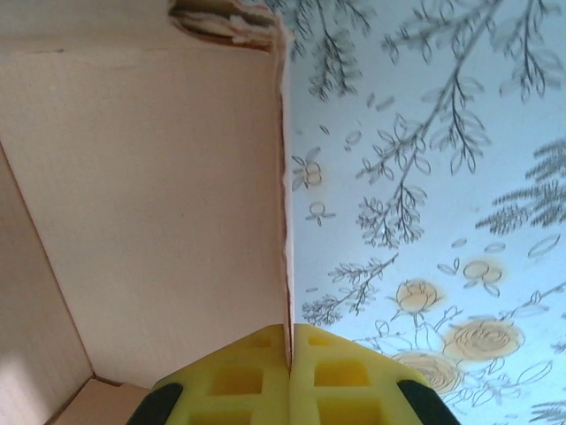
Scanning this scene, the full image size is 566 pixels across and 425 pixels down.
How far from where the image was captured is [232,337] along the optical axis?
0.15 m

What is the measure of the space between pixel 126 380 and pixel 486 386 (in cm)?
17.9

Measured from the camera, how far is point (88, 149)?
11.6cm

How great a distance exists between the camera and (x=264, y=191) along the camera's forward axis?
0.11 metres

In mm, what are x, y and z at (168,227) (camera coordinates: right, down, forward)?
(-43, 6, 125)

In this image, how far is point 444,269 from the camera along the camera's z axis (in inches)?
5.22

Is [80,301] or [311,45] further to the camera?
[80,301]

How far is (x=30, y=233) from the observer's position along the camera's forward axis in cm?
13.5

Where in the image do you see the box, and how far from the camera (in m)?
(150, 204), 0.122 m

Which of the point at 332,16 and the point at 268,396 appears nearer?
the point at 268,396

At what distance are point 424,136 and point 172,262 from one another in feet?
0.33

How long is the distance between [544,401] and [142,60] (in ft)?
0.73

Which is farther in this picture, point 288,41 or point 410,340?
point 410,340

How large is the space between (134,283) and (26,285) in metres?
0.04

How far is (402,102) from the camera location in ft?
0.33

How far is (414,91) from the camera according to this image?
9.9 centimetres

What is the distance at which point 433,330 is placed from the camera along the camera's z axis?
0.502 ft

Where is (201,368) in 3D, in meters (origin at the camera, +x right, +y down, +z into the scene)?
(-0.017, 0.032, 0.069)
